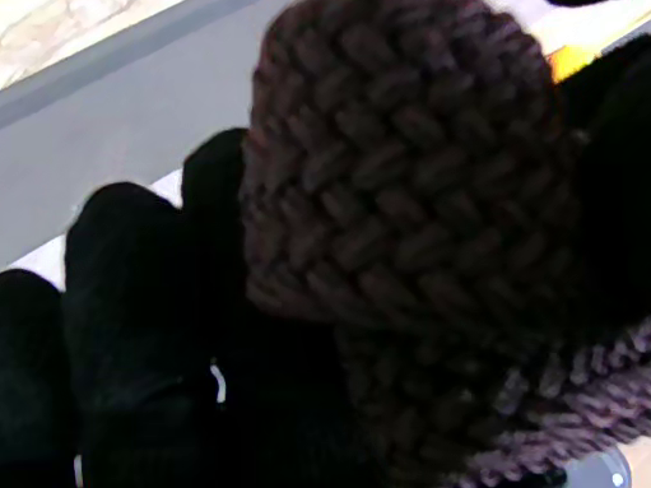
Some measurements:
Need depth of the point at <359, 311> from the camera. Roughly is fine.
3 in
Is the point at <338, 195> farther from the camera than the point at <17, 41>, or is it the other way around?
the point at <17, 41>
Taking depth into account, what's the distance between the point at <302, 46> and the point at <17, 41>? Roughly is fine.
12 in
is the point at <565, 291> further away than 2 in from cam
yes
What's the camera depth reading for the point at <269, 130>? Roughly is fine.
3 in
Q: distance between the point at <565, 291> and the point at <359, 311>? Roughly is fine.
1 in
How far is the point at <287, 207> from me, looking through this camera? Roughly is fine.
3 in
